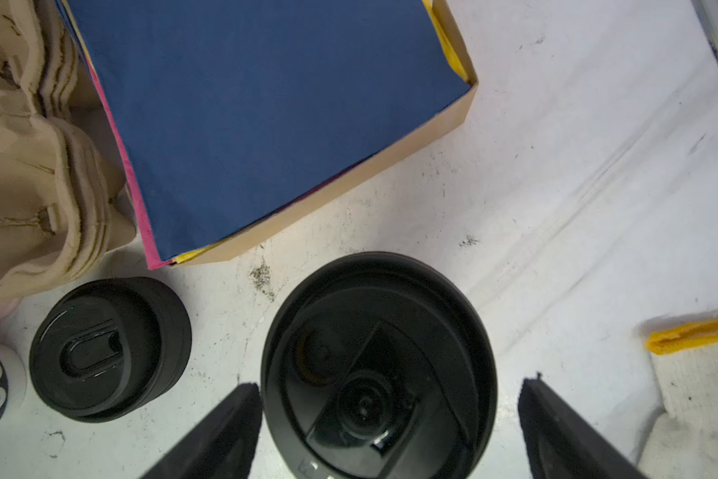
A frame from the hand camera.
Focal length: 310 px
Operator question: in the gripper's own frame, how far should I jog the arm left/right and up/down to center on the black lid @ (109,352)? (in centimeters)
Left 18.5 centimeters, down 7.5 centimeters
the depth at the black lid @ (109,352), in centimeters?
~20.4 centimeters
